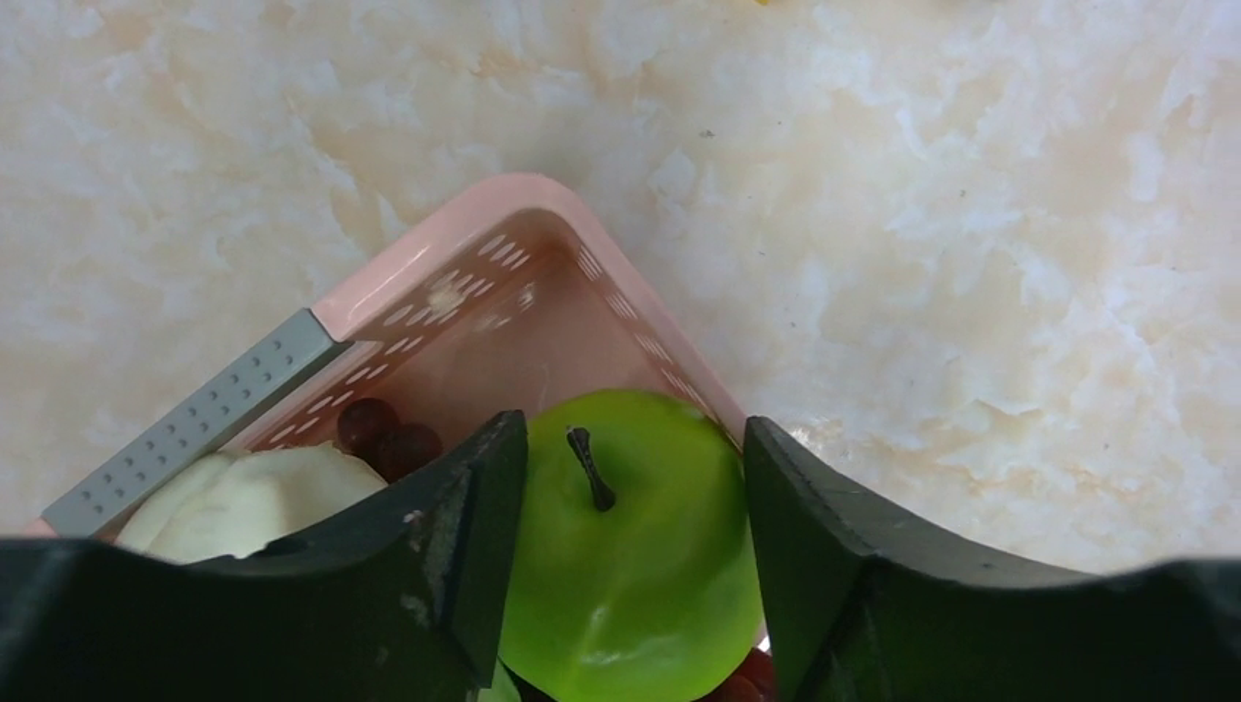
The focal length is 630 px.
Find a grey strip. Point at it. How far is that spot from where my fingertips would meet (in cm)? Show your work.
Where the fingertips would meet: pixel (631, 433), depth ~ 14.9 cm
Grey strip: pixel (299, 350), depth ~ 14.3 cm
Forward = object depth - fingertip depth = 14.3 - 14.9 = -0.6 cm
Right of the fingertips ~ -7.5 cm
Down from the fingertips ~ -1.9 cm
Distance = sqrt(forward**2 + right**2 + down**2) = sqrt((-0.6)**2 + (-7.5)**2 + (-1.9)**2) = 7.8 cm
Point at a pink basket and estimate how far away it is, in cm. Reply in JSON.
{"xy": [502, 315], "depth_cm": 22.9}
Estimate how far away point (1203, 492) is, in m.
0.25
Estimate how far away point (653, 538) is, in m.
0.12
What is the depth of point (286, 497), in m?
0.14
